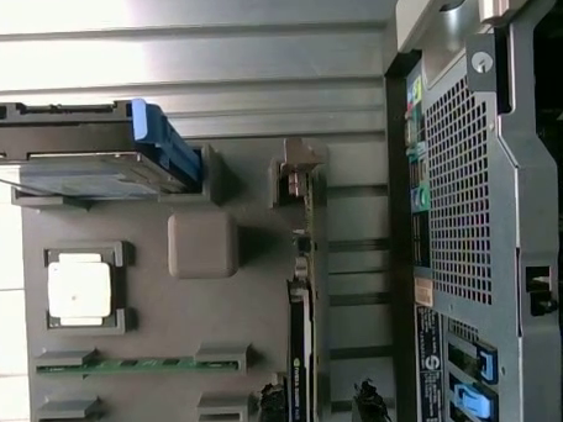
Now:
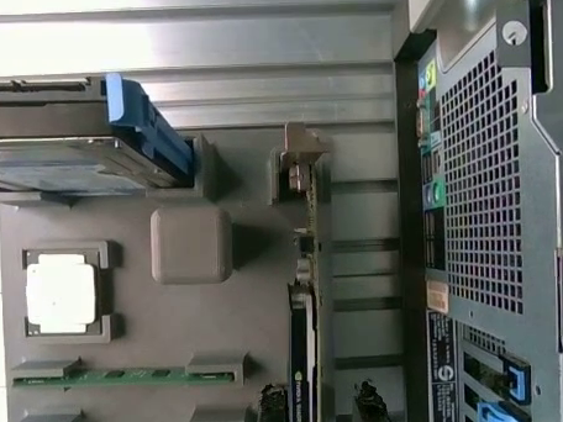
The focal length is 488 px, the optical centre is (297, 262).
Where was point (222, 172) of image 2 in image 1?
[227, 178]
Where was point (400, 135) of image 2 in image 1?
[390, 144]
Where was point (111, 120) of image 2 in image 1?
[136, 138]
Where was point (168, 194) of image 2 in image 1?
[178, 198]
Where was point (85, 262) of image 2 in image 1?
[102, 260]
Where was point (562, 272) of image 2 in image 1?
[521, 268]
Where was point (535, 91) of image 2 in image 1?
[500, 112]
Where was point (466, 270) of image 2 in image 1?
[447, 268]
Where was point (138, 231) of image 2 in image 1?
[151, 232]
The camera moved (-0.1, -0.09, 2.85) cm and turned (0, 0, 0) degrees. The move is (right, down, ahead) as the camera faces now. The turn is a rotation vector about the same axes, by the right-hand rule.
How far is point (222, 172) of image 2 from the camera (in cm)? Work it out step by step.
Same point in image 1: (227, 178)
Lens distortion: small
Without the rotation = (227, 178) rotated by (0, 0, 0) degrees = (227, 178)
Parallax in y = 178 - 172 = 6 px, too small to triangulate
Estimated depth ≈ 32.2 cm
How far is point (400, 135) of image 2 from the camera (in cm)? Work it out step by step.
Same point in image 1: (390, 144)
Lens distortion: small
Without the rotation = (390, 144) rotated by (0, 0, 0) degrees = (390, 144)
Parallax in x = 390 - 400 = -10 px
Pixels from centre = 390 - 297 = 93 px
Depth = (focal length × move right - pixels from centre × move ahead) / parallax = (488 × (-0.1) - 93 × 2.85) / (-10) = (-48.8 - 265.05) / (-10) = -313.85 / (-10) = 31.4 cm
